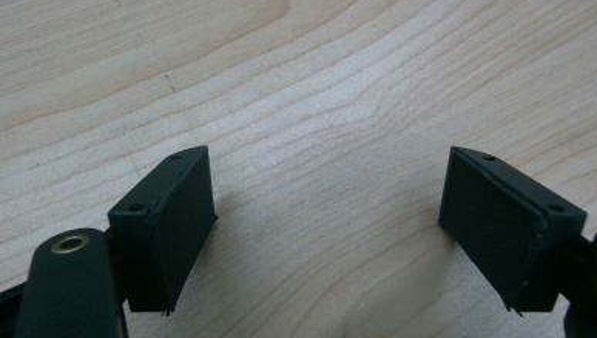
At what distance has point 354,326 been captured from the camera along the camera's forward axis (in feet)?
0.295

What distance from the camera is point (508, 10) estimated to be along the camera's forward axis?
0.145 metres

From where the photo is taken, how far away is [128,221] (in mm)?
63

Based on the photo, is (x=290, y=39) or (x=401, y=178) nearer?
(x=401, y=178)

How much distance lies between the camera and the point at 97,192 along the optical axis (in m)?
0.108

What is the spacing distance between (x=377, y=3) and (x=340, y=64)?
40 mm

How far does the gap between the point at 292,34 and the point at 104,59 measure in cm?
7.6

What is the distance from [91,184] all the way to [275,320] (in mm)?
73

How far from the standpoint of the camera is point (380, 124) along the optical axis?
119mm

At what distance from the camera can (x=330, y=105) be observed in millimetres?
122

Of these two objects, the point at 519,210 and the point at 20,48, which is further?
the point at 20,48

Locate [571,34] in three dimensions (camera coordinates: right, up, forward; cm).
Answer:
(11.5, 5.7, 13.8)

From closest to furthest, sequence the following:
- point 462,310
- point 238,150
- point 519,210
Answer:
point 519,210
point 462,310
point 238,150

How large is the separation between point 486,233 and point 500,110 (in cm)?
6.7

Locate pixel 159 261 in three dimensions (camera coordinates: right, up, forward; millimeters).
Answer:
(-27, -18, 66)

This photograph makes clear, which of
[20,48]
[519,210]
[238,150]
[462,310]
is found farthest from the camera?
[20,48]

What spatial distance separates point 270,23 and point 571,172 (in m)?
0.125

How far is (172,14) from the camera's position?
0.474 feet

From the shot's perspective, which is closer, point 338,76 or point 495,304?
point 495,304

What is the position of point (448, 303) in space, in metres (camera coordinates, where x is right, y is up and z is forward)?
(0.041, -0.037, 0.092)

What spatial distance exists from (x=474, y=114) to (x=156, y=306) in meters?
0.117

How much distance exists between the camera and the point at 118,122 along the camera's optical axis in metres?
0.119

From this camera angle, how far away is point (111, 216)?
0.063 m
